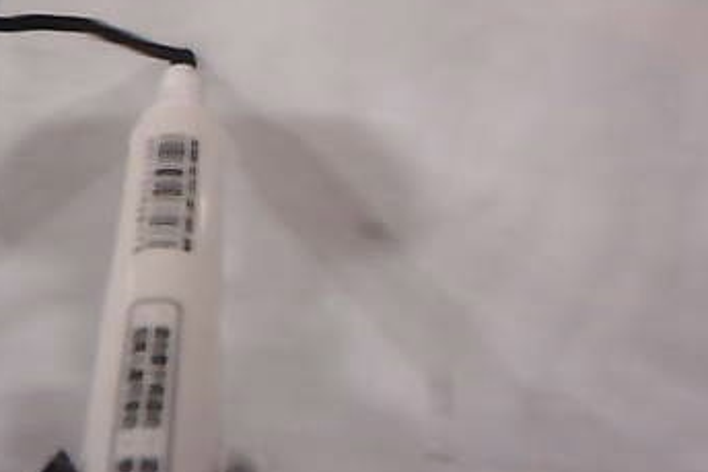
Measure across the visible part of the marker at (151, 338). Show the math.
Physical size ≈ 1.4 cm
Opposite edges: (98, 337), (216, 340)
Apparent size = sqrt((216 - 98)^2 + (340 - 337)^2) = 118 px
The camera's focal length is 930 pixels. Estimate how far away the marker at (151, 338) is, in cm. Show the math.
Distance = focal length * physical size / apparent size = 930 * 1.4 / 118 = 11.0 cm
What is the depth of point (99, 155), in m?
0.18
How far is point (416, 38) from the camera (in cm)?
16.1
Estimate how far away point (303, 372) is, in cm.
19.1
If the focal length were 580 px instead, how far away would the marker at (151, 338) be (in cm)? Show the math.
Distance = focal length * physical size / apparent size = 580 * 1.4 / 118 = 6.9 cm
